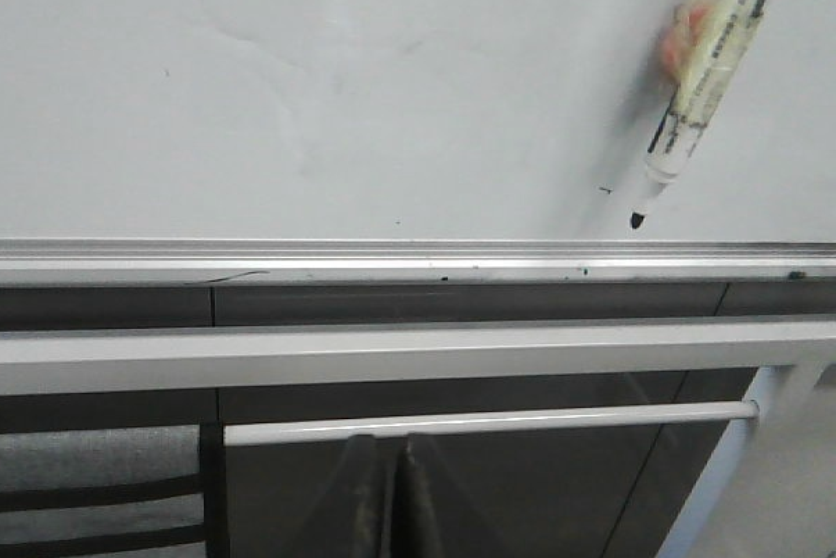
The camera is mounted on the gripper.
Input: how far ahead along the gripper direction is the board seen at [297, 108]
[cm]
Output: 15
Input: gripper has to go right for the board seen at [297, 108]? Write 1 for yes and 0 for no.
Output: 0
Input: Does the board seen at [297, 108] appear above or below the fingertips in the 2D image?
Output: above
